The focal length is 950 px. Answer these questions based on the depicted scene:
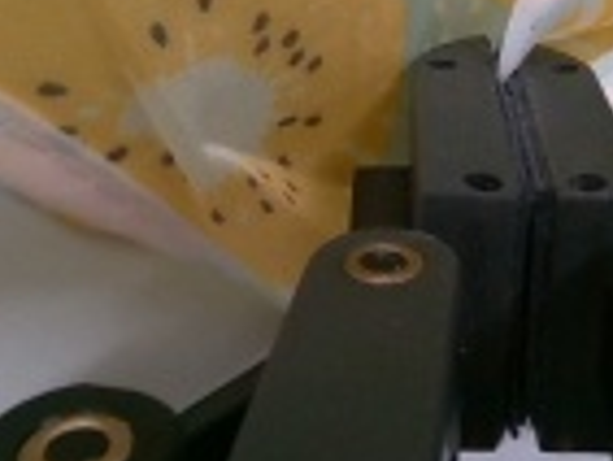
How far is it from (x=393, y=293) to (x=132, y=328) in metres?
0.038

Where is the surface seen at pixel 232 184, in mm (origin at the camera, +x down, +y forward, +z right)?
(-5, 99, -7)

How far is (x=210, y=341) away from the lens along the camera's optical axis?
0.330 ft

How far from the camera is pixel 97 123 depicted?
0.302 feet

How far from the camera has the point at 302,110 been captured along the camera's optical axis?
0.099 metres

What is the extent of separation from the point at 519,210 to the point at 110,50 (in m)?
0.041

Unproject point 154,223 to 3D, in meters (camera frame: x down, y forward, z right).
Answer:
(-0.001, 0.099, -0.015)

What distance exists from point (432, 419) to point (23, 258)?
0.213 feet

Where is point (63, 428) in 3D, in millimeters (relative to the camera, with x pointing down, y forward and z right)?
(12, 65, -15)

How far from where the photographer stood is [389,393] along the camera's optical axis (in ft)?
0.202

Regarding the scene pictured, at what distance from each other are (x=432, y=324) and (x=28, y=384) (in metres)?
0.056

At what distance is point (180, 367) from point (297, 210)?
0.020m

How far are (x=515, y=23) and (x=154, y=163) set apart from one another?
0.135 feet

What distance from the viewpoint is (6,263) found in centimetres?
11.3

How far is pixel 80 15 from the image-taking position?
88mm

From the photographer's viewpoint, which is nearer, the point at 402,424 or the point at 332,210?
the point at 402,424

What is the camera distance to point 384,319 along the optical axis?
68 millimetres

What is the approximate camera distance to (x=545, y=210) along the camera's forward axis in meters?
0.080

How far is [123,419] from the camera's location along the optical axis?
0.065 meters
